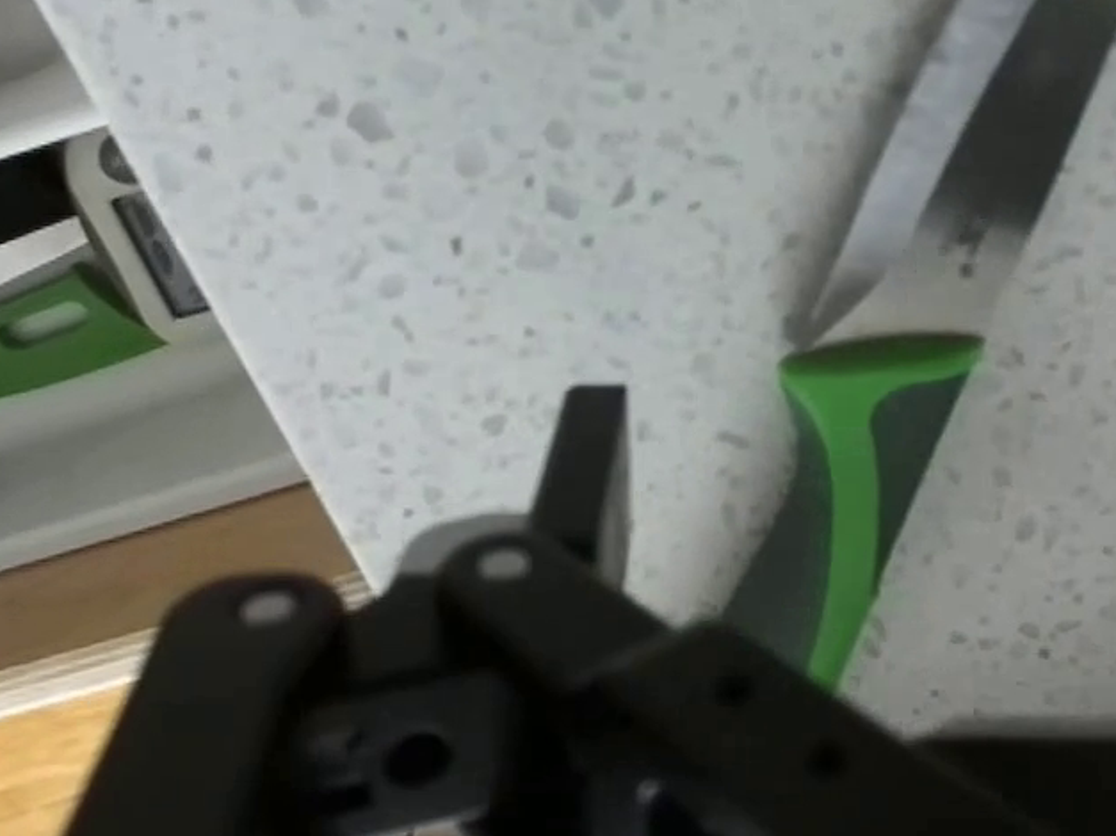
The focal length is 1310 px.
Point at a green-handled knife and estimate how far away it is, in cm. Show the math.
Position in the image: (974, 152)
Endpoints: (865, 190), (1019, 256)
Size in pixels = sqrt((1019 - 865)^2 + (256 - 190)^2) = 168 px
Physical size ≈ 2.2 cm
Distance = focal length * physical size / size in pixels = 1310 * 2.2 / 168 = 17.2 cm
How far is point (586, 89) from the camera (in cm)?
16.2
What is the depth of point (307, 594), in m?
0.109
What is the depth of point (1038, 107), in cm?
15.8
